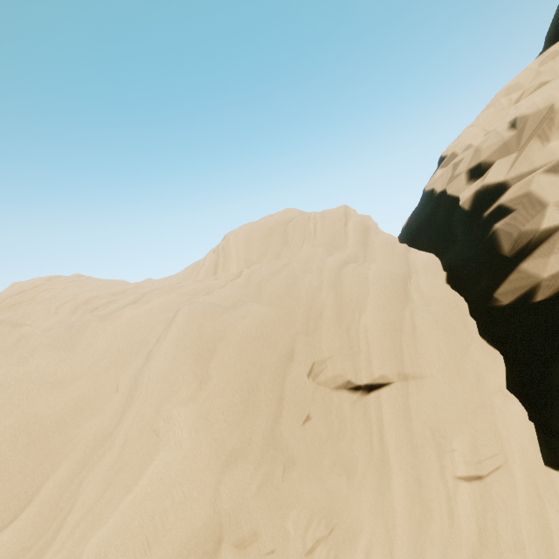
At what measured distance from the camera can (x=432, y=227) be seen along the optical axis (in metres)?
15.0

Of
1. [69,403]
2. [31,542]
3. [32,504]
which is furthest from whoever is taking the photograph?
[69,403]

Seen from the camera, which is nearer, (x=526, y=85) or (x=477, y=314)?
(x=477, y=314)

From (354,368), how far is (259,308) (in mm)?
3454

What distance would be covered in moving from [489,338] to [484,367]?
6.18ft

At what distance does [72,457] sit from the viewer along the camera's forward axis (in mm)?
5953

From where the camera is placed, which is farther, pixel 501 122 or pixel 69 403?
pixel 501 122

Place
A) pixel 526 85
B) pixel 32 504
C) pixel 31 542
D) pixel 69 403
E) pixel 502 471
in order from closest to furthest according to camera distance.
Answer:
pixel 31 542 < pixel 32 504 < pixel 69 403 < pixel 502 471 < pixel 526 85

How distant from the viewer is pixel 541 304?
9.20 m

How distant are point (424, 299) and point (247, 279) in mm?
6656

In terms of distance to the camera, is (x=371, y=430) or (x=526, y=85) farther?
(x=526, y=85)

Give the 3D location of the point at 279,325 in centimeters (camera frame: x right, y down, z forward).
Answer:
(-1, 146, 888)

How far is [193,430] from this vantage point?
20.4 ft

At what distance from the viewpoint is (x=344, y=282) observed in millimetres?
10344

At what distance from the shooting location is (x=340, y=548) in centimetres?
624

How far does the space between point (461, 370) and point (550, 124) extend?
29.3 feet

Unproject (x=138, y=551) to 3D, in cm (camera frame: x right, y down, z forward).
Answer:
(-241, 465, 478)

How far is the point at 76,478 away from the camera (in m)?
5.59

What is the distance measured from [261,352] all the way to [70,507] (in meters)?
4.86

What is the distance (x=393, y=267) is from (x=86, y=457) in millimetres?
11091

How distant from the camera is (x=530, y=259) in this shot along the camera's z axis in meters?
9.15

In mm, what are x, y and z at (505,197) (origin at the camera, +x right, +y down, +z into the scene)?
(8034, -2906, 9945)

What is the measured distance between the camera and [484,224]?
10.8 m
